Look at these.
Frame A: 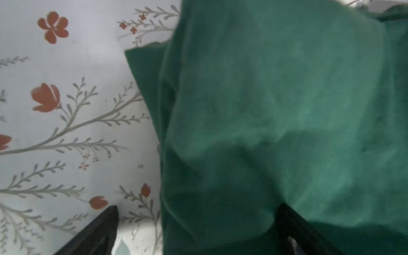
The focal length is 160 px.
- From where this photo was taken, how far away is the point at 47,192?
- 9.0 centimetres
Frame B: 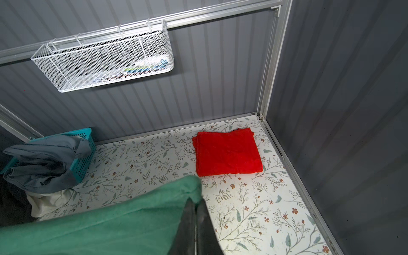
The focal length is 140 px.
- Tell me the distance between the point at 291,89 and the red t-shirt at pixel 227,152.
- 31.5 centimetres
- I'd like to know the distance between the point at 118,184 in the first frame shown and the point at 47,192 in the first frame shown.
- 3.9 centimetres
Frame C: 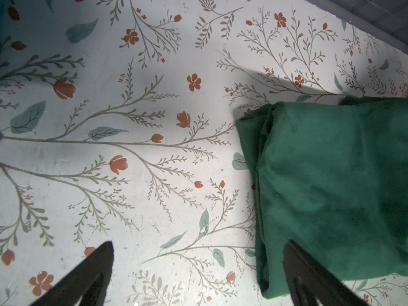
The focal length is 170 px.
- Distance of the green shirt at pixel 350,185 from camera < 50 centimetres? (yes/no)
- yes
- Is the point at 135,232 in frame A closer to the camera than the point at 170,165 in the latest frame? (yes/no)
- yes
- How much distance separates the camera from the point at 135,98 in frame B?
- 66.5 centimetres
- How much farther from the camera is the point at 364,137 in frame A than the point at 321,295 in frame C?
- 2.7 centimetres
